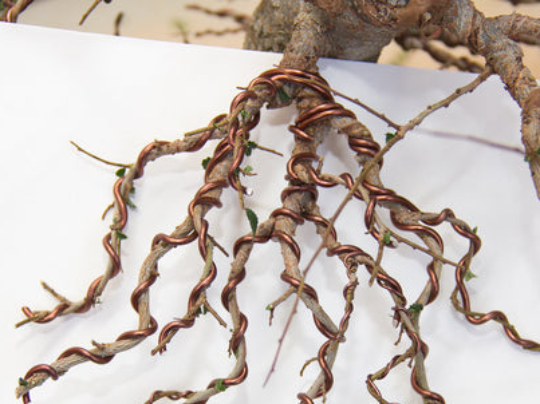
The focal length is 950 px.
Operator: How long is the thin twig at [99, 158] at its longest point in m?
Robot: 0.029 m.
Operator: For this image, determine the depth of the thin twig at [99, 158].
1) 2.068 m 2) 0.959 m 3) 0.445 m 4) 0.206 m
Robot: 3)
